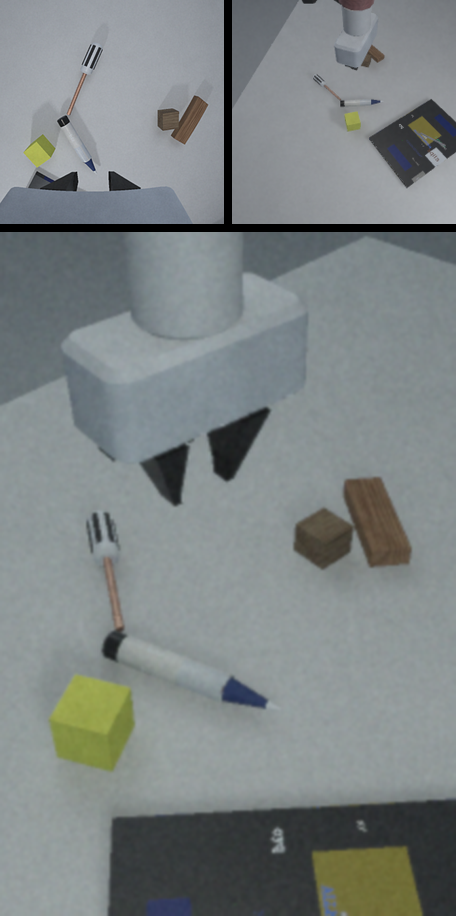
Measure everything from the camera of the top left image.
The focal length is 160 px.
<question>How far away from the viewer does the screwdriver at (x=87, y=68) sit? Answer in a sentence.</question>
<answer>It's 0.227 m away.</answer>
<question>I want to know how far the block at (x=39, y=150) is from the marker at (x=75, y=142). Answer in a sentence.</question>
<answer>It comes to 0.060 m.</answer>
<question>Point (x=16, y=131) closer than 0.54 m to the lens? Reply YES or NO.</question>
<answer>YES</answer>
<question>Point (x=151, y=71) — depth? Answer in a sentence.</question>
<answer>Point (x=151, y=71) sits about 0.256 m away.</answer>
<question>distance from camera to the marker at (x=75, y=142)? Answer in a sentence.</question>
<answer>It's about 0.252 m away.</answer>
